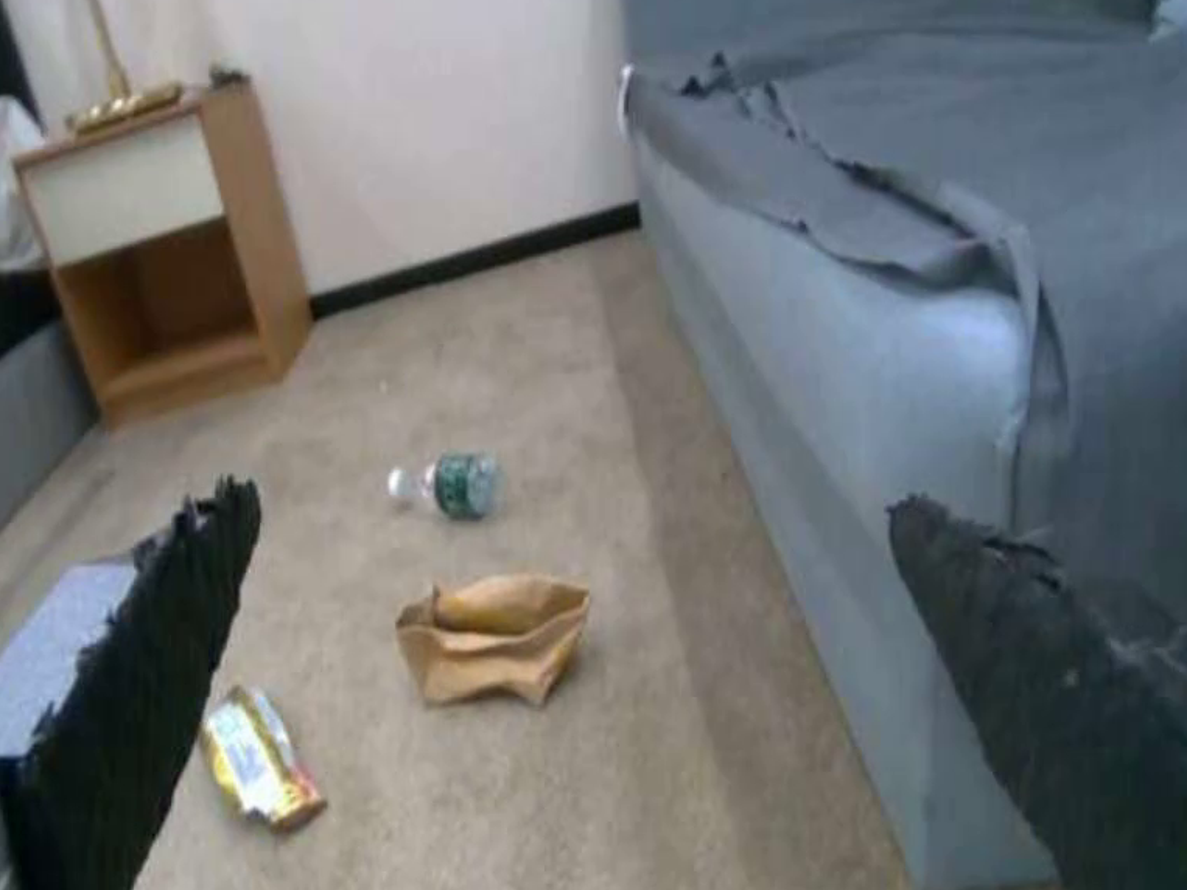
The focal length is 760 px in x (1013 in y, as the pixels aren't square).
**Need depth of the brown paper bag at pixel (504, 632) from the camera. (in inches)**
Around 29.2in.

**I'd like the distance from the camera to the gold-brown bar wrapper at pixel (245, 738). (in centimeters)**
Around 73.5cm.

